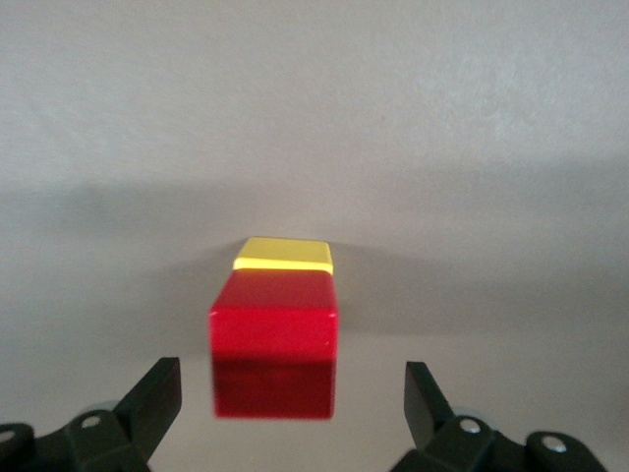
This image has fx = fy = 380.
<question>The red cube at (x=273, y=333): how wide?</question>
<answer>~0.049 m</answer>
<question>Checking: how far is the red cube at (x=273, y=333) from the yellow cube at (x=284, y=253)?</question>
<answer>~0.070 m</answer>
<question>Which is nearer to the camera, would you say: the yellow cube at (x=284, y=253) or the red cube at (x=273, y=333)?</question>
<answer>the red cube</answer>
